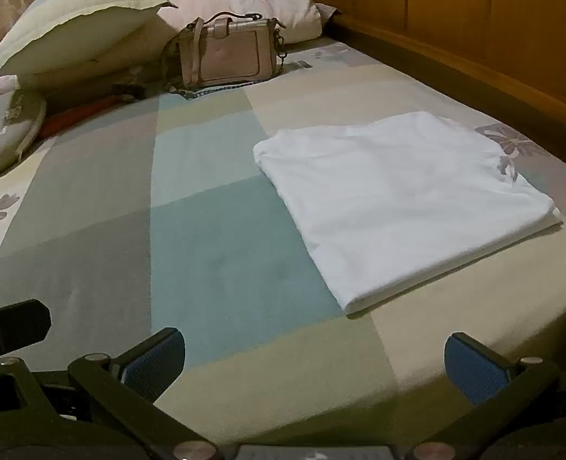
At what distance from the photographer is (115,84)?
807 millimetres

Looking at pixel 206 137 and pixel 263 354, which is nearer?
pixel 263 354

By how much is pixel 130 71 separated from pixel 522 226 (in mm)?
896

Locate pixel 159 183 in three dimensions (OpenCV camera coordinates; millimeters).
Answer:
(-161, -60, 509)

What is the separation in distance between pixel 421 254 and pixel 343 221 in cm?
7.8

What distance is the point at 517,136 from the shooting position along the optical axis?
48.2 cm

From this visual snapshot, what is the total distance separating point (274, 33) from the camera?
771mm

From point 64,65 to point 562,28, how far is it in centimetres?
95.3

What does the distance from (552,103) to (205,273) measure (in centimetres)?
45.9

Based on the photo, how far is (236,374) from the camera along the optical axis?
0.888ft

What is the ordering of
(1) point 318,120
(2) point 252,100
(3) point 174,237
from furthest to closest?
(2) point 252,100
(1) point 318,120
(3) point 174,237

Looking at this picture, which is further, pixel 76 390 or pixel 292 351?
pixel 292 351

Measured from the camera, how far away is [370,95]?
660mm

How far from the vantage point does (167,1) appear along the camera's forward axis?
720 mm

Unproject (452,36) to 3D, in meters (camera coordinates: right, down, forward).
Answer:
(0.286, -0.339, 0.600)

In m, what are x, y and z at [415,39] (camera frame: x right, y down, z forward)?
(0.254, -0.380, 0.707)

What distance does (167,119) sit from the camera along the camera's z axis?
69.8 cm

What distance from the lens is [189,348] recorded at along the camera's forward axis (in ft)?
0.967

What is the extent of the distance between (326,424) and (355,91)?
23.25 inches

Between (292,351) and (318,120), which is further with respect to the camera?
(318,120)

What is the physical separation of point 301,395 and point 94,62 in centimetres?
89.3

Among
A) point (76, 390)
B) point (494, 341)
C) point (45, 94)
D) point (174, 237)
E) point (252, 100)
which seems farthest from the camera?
point (45, 94)

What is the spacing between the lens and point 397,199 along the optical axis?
36.4 centimetres
